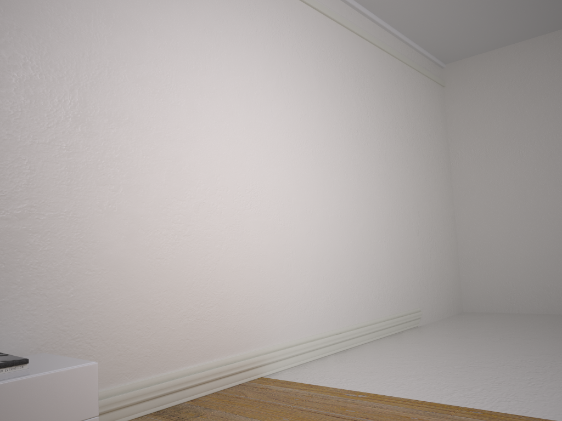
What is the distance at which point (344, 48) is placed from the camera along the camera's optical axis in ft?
14.8

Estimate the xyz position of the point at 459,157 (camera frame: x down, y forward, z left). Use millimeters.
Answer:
(-685, 6221, -2037)

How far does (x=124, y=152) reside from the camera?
262 cm

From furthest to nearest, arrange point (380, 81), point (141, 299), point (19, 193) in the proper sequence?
point (380, 81), point (141, 299), point (19, 193)

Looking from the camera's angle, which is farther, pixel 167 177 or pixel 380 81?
pixel 380 81

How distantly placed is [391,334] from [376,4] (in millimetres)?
3200

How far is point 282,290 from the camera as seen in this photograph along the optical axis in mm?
3496

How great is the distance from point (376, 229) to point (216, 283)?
81.1 inches

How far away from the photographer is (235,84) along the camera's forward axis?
3339 millimetres

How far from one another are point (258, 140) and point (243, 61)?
1.85 feet

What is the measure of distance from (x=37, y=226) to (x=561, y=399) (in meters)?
2.69

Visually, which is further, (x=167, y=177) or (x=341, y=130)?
(x=341, y=130)

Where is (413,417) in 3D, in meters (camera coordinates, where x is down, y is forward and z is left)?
(0.97, 2.28, -0.53)

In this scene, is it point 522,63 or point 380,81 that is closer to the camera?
point 380,81

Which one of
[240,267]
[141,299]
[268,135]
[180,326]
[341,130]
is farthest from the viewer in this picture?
[341,130]

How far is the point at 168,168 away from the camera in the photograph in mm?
2831

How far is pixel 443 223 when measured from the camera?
590 centimetres

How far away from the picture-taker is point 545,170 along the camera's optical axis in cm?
558

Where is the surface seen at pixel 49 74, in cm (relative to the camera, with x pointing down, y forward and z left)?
(-66, 235, 121)

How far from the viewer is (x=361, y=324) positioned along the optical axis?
4.24 m

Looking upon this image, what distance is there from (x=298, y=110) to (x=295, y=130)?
0.18m

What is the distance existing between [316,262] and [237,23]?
73.7 inches

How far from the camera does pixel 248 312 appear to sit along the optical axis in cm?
321
